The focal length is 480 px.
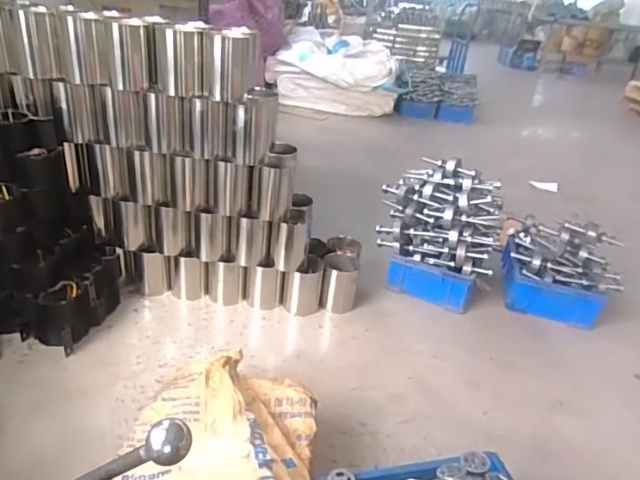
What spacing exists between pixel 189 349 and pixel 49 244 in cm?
45.4

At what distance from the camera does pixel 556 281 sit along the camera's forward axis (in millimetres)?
1635

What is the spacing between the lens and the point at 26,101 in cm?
128.8

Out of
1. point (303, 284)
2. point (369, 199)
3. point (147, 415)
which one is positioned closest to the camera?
point (147, 415)

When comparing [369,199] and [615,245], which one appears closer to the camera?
[615,245]

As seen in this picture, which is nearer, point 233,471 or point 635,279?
point 233,471

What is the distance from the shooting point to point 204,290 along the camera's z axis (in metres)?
1.517

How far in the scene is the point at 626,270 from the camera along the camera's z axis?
1.630 metres

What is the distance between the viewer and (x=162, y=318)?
1433mm

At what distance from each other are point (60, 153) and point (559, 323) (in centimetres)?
158.8

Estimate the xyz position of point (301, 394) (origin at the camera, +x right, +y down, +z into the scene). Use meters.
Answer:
(-0.039, 0.325, 1.018)

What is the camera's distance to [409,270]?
1.631m

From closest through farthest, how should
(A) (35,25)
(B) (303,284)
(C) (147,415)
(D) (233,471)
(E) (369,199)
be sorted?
(D) (233,471), (C) (147,415), (A) (35,25), (B) (303,284), (E) (369,199)

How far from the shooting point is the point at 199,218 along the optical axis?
55.36 inches

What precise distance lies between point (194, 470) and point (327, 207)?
6.054 feet

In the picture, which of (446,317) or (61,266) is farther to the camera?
(446,317)

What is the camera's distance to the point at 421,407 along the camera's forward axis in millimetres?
1221

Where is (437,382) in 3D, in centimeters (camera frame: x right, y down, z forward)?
(32.0, 38.8, 131.7)

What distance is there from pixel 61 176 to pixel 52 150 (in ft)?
0.258

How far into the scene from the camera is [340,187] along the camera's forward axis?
2683mm

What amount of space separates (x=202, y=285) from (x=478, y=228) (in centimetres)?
95.5

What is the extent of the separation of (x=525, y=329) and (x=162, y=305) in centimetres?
116.3

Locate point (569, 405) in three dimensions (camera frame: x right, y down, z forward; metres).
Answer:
(0.684, 0.455, 1.328)
